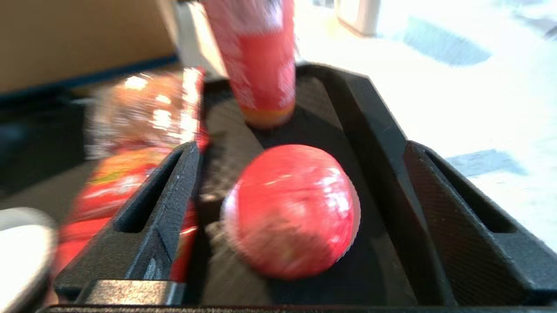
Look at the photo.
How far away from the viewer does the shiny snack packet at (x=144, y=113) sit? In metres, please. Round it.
0.27 m.
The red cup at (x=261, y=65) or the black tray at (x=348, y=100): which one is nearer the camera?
The red cup.
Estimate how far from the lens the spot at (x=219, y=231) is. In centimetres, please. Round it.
23 cm.
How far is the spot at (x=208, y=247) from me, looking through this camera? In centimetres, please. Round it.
22 cm.
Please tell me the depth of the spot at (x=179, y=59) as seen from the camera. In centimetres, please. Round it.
41 cm.
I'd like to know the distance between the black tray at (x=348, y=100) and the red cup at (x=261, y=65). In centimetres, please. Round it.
10 cm.
